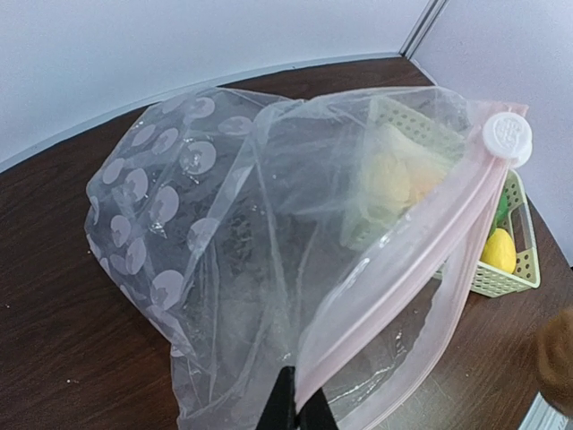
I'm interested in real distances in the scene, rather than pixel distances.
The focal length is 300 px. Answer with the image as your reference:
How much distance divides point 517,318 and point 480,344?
111mm

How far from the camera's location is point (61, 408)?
0.638 ft

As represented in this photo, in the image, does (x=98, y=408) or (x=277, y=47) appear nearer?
(x=98, y=408)

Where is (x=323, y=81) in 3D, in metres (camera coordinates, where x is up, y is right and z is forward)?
(0.251, 0.052, 0.492)

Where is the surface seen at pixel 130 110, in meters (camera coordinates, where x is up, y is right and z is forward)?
(0.162, -0.234, 0.368)

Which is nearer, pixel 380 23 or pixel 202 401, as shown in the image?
pixel 202 401

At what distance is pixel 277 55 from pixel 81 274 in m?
0.458

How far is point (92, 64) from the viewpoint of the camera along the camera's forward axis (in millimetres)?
289

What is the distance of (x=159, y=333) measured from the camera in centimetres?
26.0

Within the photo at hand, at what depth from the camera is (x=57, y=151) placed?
309 millimetres

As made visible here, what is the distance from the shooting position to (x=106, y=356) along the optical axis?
234 mm

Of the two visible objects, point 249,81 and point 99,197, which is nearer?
point 99,197

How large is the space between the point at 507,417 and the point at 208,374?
416 millimetres

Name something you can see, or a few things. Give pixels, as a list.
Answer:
- white slider [508, 134]
- zipper [421, 243]

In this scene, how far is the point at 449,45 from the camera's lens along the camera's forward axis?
57.7 centimetres

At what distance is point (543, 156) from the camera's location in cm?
49.8

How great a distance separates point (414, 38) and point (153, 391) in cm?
85.8

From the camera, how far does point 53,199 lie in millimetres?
282
